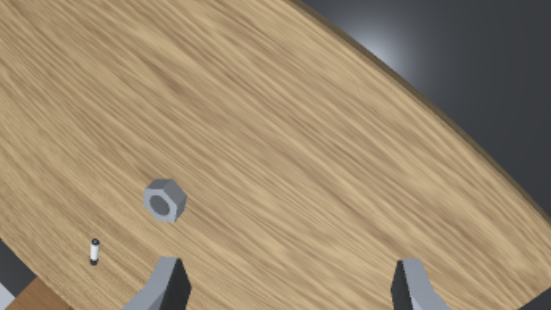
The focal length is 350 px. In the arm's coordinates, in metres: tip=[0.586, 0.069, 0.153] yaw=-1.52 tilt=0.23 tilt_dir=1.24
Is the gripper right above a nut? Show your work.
Nut: pixel (159, 204)
Where the gripper would land: (332, 156)
Error right in the image ~ -0.146 m
Error up in the image ~ -0.056 m
Image right, in the arm's axes = (cos(yaw), sin(yaw)) = (cos(-1.52), sin(-1.52)) = (0.051, -0.999)
Image up, in the arm's axes = (-sin(yaw), cos(yaw)) = (0.999, 0.051)
Move = error right * image right + error up * image up = -0.146 * (0.051, -0.999) + (-0.056) * (0.999, 0.051) = (-0.063, 0.143) m
Target = tip + move = (0.586, 0.069) + (-0.063, 0.143) = (0.523, 0.212) m
Length of the move = sqrt((-0.063)**2 + 0.143**2) = 0.156 m
Lined up (within 0.02 m)? 0.156 >= 0.02, so no
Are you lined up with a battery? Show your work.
Battery: pixel (94, 251)
Where the gripper would land: (332, 156)
Error right in the image ~ -0.267 m
Error up in the image ~ -0.144 m
Image right, in the arm's axes = (cos(yaw), sin(yaw)) = (cos(-1.52), sin(-1.52)) = (0.051, -0.999)
Image up, in the arm's axes = (-sin(yaw), cos(yaw)) = (0.999, 0.051)
Move = error right * image right + error up * image up = -0.267 * (0.051, -0.999) + (-0.144) * (0.999, 0.051) = (-0.157, 0.259) m
Target = tip + move = (0.586, 0.069) + (-0.157, 0.259) = (0.429, 0.328) m
Length of the move = sqrt((-0.157)**2 + 0.259**2) = 0.303 m
Lined up (within 0.02 m)? 0.303 >= 0.02, so no
